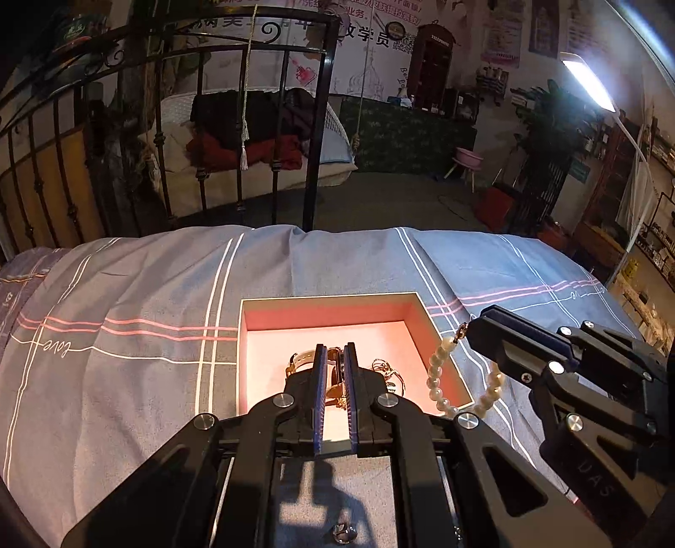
<question>I want the one farther from the camera, the spot at [418, 103] or the spot at [160, 373]. Answer in a sentence.</question>
<answer>The spot at [418, 103] lies farther out.</answer>
<question>Compute the depth of the spot at [416, 147] in camera coordinates. Measure in cm. Tell me briefly.</question>
<answer>Around 232.9 centimeters.</answer>
<question>I'd like the distance from the camera to the spot at [526, 366]. Measure in cm. Tell me briefly.</question>
<answer>About 8.0 centimeters from the camera.</answer>
<question>Depth order question: does the spot at [221, 296] come after the spot at [178, 191] going away from the camera? True or false?</question>
<answer>false</answer>
<question>Report the depth value at the spot at [227, 372]. Measure in cm. Tell me briefly.</question>
<answer>Roughly 23.3 centimeters.</answer>
